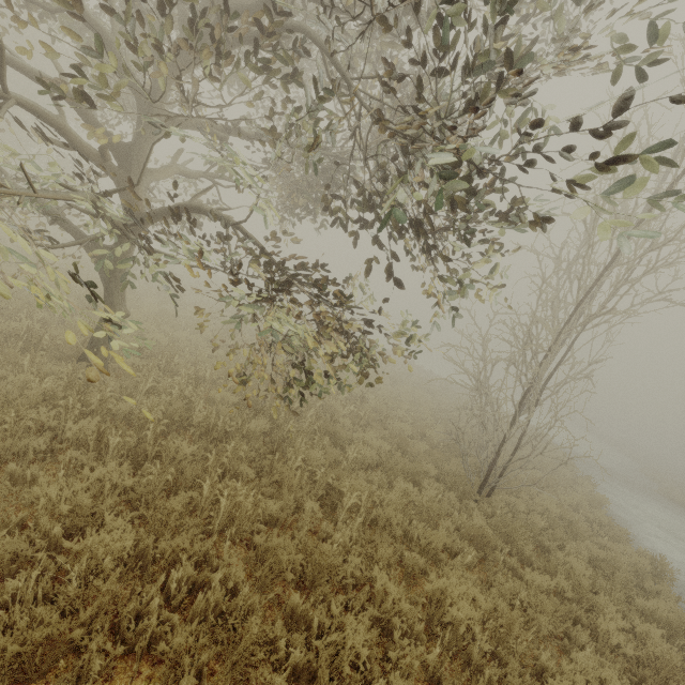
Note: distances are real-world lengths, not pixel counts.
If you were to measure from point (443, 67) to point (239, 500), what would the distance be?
5453 millimetres

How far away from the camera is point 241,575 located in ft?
12.6

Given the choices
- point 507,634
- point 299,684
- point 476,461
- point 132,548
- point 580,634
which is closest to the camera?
point 299,684

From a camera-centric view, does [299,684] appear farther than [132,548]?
No

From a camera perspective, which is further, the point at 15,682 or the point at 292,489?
the point at 292,489

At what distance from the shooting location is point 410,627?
4.26m

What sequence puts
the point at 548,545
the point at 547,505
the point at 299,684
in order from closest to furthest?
the point at 299,684 < the point at 548,545 < the point at 547,505

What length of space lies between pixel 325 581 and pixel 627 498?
2154cm

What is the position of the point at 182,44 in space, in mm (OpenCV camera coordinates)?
(-1685, -3140, 3607)

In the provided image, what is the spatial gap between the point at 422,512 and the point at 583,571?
3.22 metres

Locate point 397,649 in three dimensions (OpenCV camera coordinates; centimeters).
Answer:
(64, 354, 395)

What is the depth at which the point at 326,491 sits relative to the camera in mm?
6656

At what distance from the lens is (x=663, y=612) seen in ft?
21.5

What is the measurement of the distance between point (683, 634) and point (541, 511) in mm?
3746

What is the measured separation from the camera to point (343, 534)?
5.50 meters

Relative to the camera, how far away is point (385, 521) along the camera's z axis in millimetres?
6336

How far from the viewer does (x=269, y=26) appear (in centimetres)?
382

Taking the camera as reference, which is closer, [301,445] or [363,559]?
[363,559]

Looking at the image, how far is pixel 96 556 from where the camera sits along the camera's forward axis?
3434mm

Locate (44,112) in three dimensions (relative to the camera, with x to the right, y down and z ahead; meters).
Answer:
(-4.19, -3.23, 4.82)

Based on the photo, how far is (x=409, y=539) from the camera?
632 centimetres

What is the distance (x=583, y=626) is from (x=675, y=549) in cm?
1187
